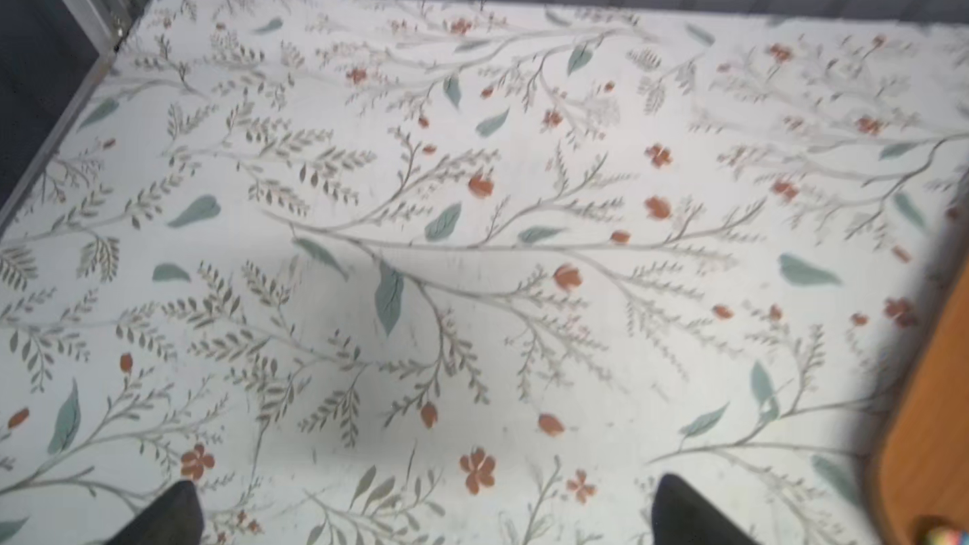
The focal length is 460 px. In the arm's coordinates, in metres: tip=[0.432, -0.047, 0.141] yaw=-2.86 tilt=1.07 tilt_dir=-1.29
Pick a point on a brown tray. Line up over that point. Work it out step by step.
Brown tray: pixel (949, 460)
Going straight down, the gripper lands at: (423, 537)
Gap right in the picture ≈ 0.229 m
Gap up in the picture ≈ 0.025 m
Picture right, in the arm's axes = (cos(yaw), sin(yaw)) = (cos(-2.86), sin(-2.86)) = (-0.961, -0.278)
Picture up, in the arm's axes = (-sin(yaw), cos(yaw)) = (0.278, -0.961)
Move = gap right × picture right + gap up × picture up = 0.229 × (-0.961, -0.278) + 0.025 × (0.278, -0.961) = (-0.213, -0.088) m
Target = tip + move = (0.432, -0.047) + (-0.213, -0.088) = (0.219, -0.135) m
Length of the move = √((-0.213)² + (-0.088)²) = 0.230 m
Lined up already (within 0.02 m)? 0.230 ≥ 0.02, so no
